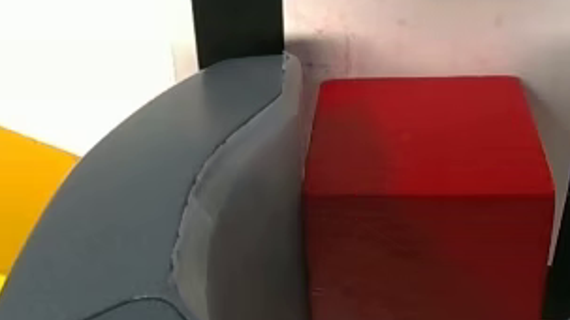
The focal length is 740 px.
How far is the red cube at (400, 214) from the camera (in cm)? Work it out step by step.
Actual size ≈ 4.0 cm
Opposite edges: (303, 216), (553, 212)
Size in pixels = sqrt((553 - 303)^2 + (216 - 212)^2) = 250 px
Distance = focal length * actual size / size in pixels = 740 * 4.0 / 250 = 11.8 cm
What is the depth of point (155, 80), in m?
0.16
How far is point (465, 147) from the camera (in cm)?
12.6
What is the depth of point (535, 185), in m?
0.12
